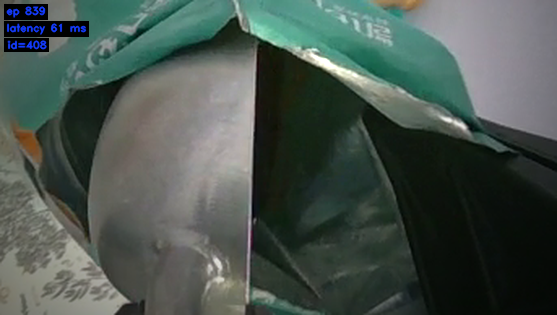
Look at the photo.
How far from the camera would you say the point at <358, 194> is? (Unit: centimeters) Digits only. 25.4
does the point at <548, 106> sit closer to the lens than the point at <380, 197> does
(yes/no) no
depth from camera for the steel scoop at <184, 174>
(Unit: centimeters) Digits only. 15.4
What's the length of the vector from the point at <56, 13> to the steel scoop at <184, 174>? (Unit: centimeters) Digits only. 5.9
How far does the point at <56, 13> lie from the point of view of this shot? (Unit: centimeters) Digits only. 17.7
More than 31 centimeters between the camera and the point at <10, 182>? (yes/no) yes
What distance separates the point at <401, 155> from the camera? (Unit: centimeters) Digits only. 23.6
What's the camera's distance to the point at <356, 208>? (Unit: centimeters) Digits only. 25.7
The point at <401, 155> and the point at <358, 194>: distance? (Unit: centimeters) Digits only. 2.6
